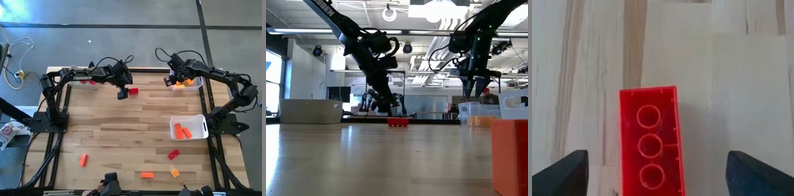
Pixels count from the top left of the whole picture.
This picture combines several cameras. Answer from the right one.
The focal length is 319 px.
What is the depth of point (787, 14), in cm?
20.6
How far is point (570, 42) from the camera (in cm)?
21.7
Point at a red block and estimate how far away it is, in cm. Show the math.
Position in the image: (651, 147)
Endpoints: (621, 149), (679, 146)
Size in the image = sqrt((679 - 621)**2 + (149 - 146)**2) = 58 px
Real size ~ 3.1 cm
Depth = focal length * real size / size in the image = 319 * 3.1 / 58 = 17.1 cm
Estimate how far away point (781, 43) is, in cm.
20.1
